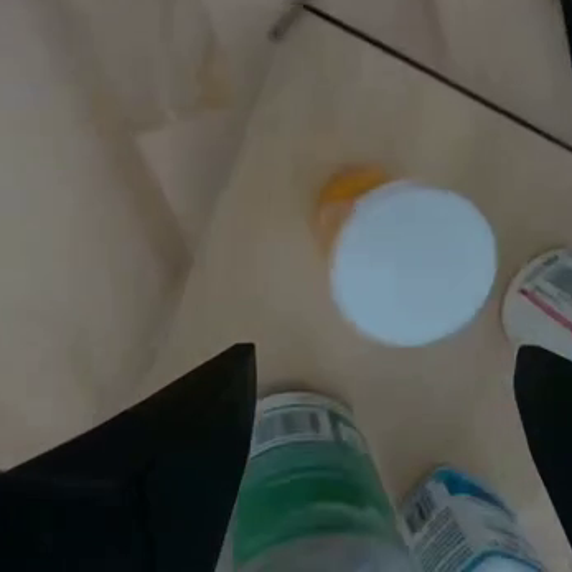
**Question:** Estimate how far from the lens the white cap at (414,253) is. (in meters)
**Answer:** 0.140

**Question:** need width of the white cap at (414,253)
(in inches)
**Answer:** 1.7

